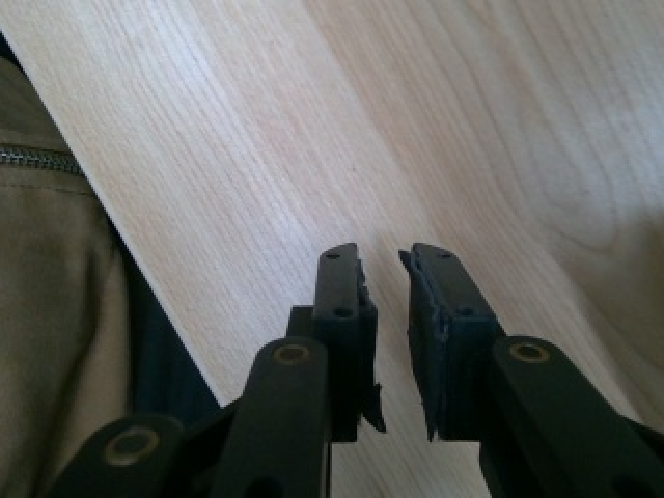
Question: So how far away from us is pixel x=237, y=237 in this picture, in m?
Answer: It's roughly 0.133 metres from the lens.

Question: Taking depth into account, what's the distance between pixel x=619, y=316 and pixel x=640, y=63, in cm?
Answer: Approximately 6.4 centimetres.

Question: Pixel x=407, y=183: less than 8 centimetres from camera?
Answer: No.

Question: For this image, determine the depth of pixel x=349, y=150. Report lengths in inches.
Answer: Roughly 4.9 inches.

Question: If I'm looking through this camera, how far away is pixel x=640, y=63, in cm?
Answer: It's about 10.8 centimetres away.

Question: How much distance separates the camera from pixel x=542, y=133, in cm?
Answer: That's 11.4 centimetres.

